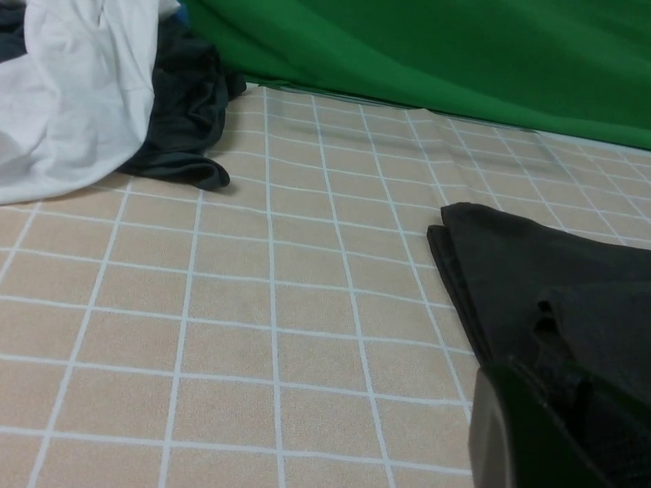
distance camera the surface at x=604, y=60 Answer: 25.8 inches
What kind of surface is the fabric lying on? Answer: It is lying on a flat beige surface with a grid of white lines.
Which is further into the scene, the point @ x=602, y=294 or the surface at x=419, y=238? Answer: The surface at x=419, y=238
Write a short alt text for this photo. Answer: Dark and white pieces of cloth lie on a beige checked surface, with green fabric behind.
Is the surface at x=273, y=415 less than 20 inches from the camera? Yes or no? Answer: Yes
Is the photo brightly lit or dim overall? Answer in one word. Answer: Dim
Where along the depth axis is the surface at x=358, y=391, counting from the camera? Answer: 12.1 inches
